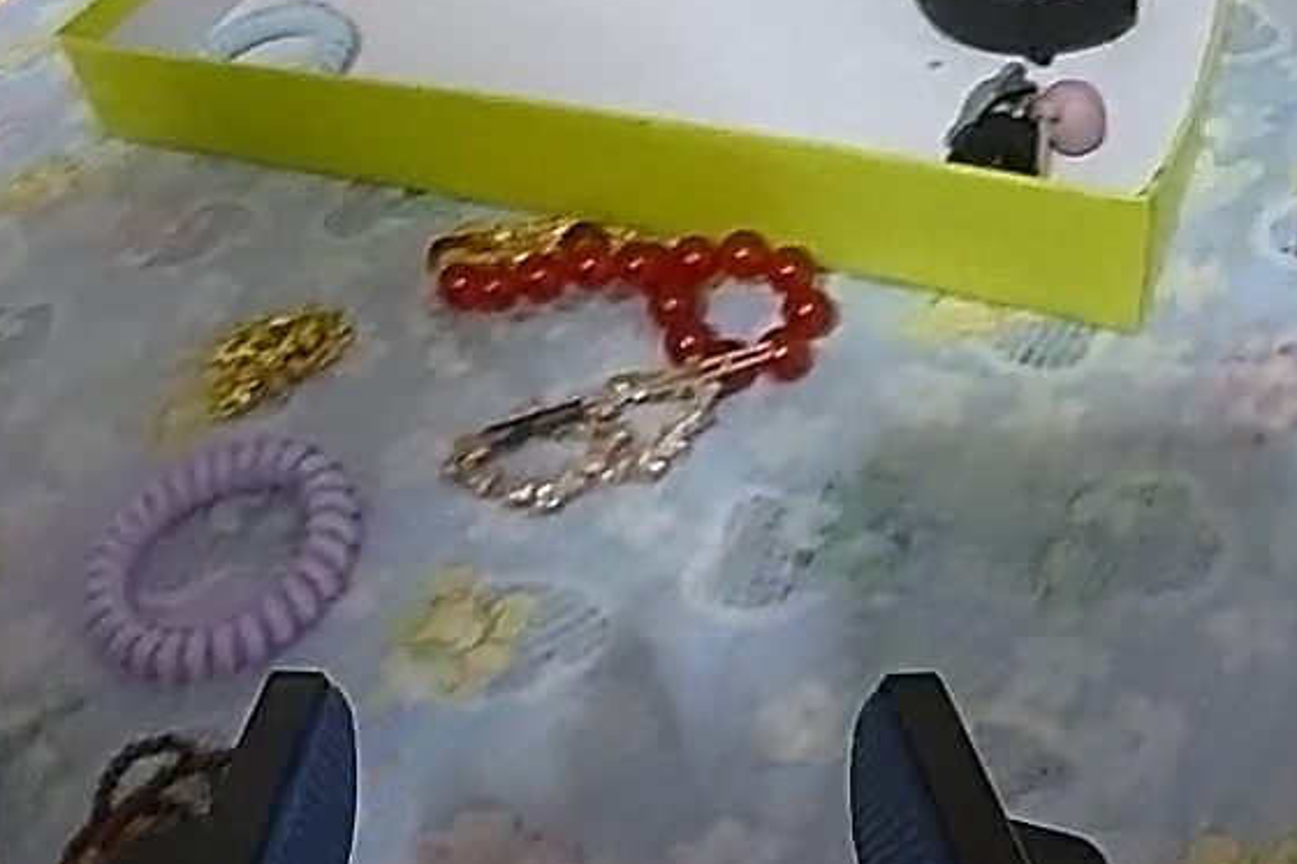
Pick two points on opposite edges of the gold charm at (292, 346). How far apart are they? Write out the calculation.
True size ≈ 3.5 cm
Opposite edges: (202, 389), (349, 320)
Size in pixels = sqrt((349 - 202)^2 + (389 - 320)^2) = 162 px
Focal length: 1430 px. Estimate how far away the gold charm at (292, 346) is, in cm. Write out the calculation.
Distance from the camera = focal length * true size / size in pixels = 1430 * 3.5 / 162 = 30.9 cm
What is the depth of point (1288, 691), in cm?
19.6
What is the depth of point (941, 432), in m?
0.246
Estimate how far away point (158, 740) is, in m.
0.219
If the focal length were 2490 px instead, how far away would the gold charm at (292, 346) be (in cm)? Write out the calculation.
Distance from the camera = focal length * true size / size in pixels = 2490 * 3.5 / 162 = 53.8 cm
